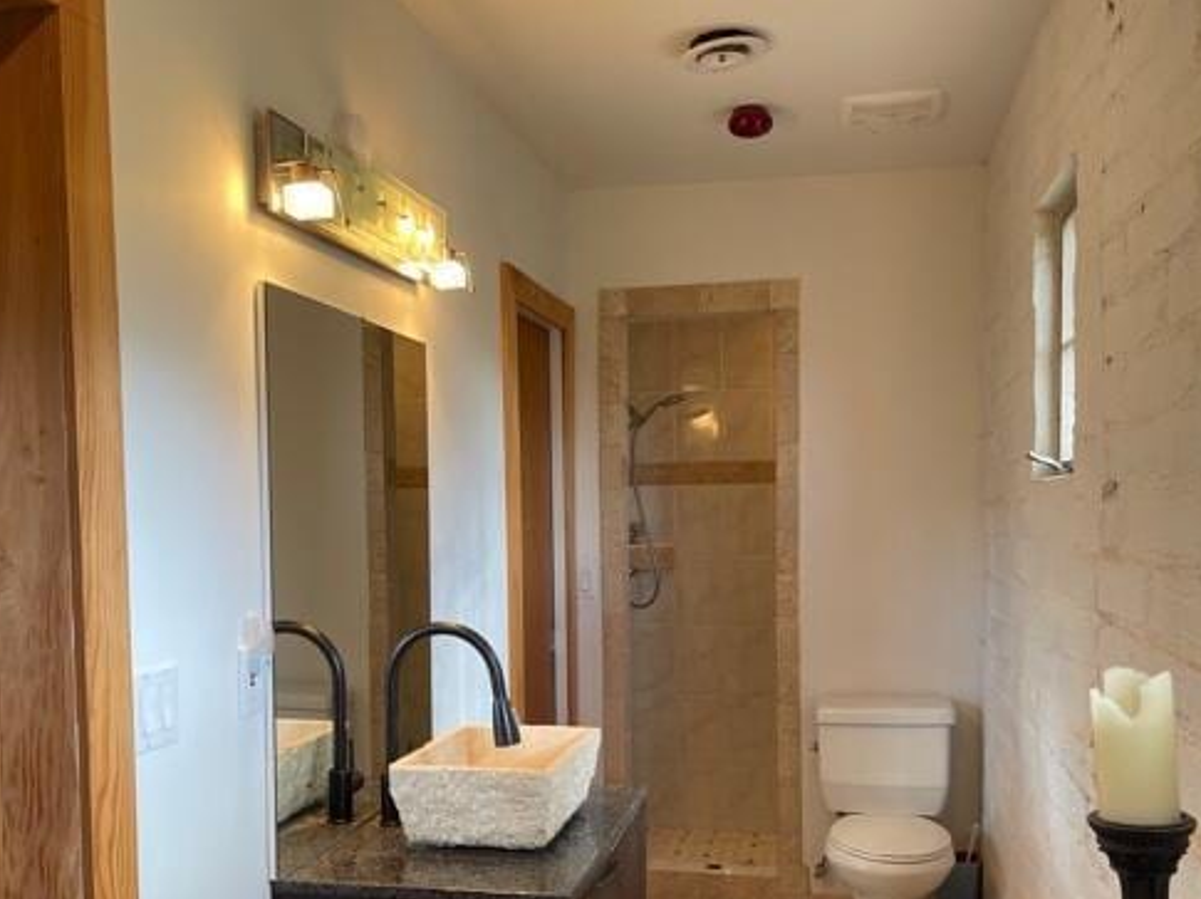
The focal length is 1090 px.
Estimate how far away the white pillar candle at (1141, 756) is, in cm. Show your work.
Opposite edges: (1130, 666), (1137, 825)
True size ~ 15.6 cm
Apparent size = sqrt((1137 - 1130)**2 + (825 - 666)**2) = 159 px
Depth = focal length * true size / apparent size = 1090 * 15.6 / 159 = 106.9 cm
